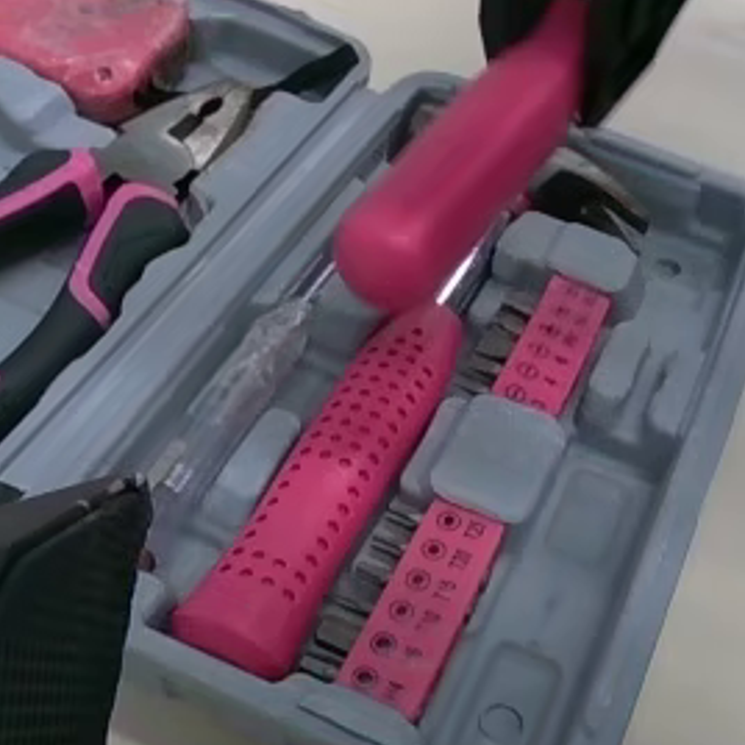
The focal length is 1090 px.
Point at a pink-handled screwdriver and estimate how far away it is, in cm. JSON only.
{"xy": [462, 193], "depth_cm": 19.1}
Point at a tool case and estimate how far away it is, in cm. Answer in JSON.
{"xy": [629, 665], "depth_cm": 19.7}
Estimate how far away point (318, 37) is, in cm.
32.0
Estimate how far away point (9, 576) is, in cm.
7.2
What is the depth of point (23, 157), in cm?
28.2
